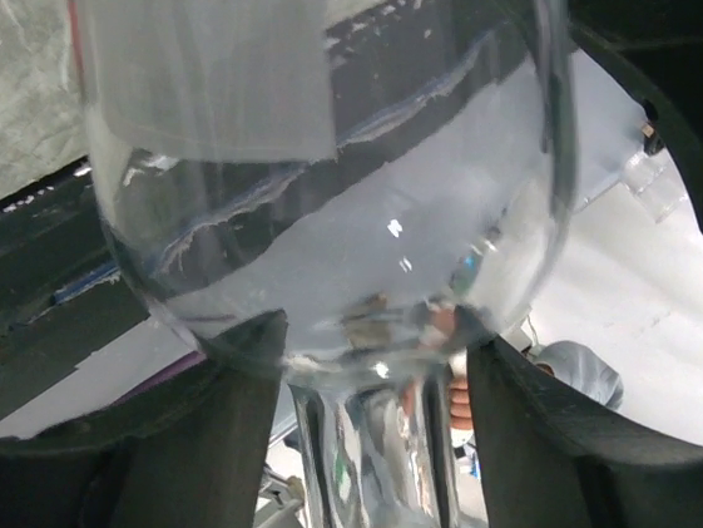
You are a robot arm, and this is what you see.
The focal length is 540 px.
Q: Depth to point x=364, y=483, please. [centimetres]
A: 11.8 centimetres.
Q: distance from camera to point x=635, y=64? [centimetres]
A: The camera is 13.3 centimetres from point x=635, y=64.
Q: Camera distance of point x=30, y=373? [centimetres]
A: 29.6 centimetres from the camera.
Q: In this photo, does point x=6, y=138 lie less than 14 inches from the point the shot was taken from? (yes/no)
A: Yes.
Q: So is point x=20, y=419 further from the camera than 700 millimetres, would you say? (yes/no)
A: No.
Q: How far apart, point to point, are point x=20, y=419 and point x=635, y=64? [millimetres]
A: Best guess: 353 millimetres.
